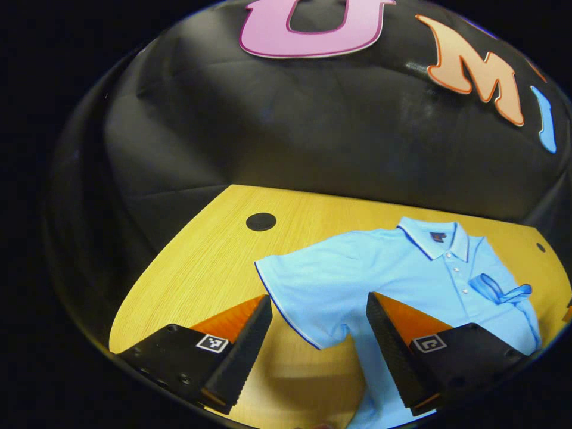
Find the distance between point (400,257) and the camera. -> about 21.8 cm
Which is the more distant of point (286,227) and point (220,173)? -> point (220,173)
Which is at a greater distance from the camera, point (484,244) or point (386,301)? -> point (484,244)
